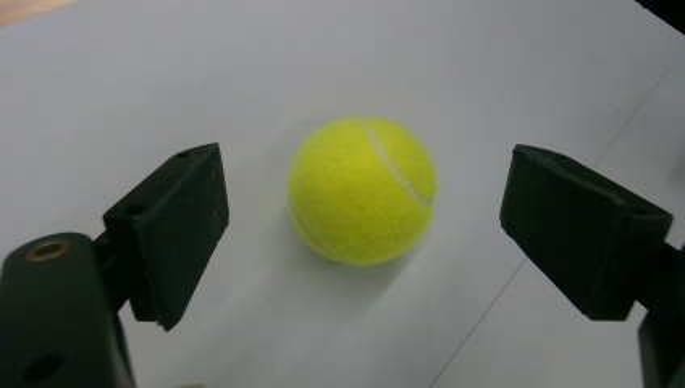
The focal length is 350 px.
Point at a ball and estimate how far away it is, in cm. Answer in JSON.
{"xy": [364, 189], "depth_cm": 13.3}
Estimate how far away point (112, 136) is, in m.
0.185
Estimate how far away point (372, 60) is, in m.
0.242
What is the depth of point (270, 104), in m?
0.211
